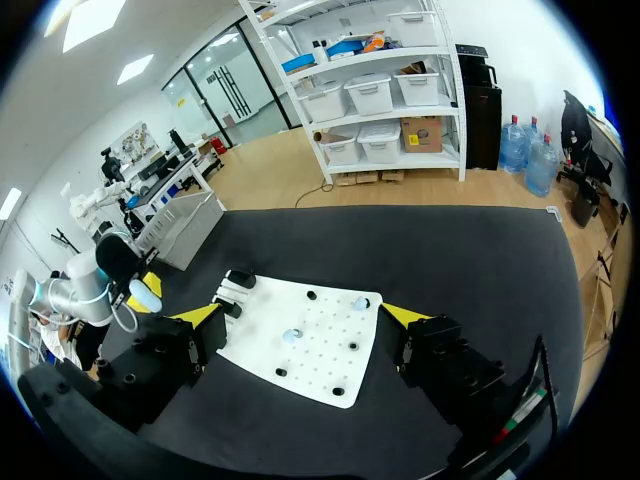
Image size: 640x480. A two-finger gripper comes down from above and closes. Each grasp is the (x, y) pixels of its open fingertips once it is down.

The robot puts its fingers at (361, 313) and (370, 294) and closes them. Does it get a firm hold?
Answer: Yes

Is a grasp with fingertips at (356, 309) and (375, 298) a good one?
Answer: No

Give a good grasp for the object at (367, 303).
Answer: [[355, 316], [373, 290]]

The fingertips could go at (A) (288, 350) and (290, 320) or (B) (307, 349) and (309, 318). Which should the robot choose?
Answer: A

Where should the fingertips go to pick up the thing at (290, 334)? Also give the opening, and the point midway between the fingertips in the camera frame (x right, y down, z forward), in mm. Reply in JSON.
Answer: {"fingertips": [[292, 324], [292, 345]], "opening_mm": 31, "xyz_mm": [-21, 138, 267]}

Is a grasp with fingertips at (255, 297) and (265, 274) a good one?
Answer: No

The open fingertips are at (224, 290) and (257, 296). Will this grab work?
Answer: No

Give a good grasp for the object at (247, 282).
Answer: [[229, 283], [261, 281]]

